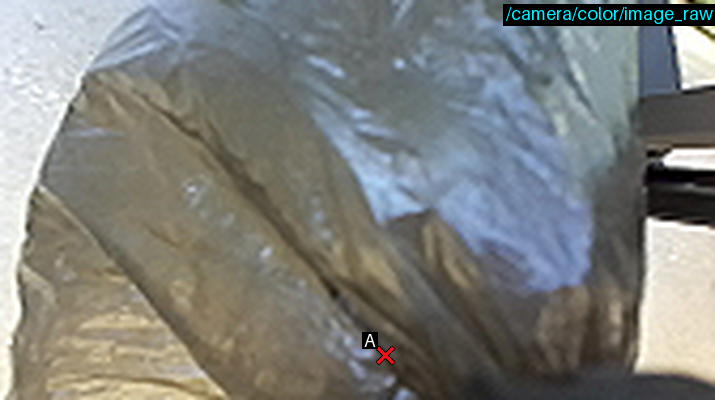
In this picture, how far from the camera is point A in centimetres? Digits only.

12.3

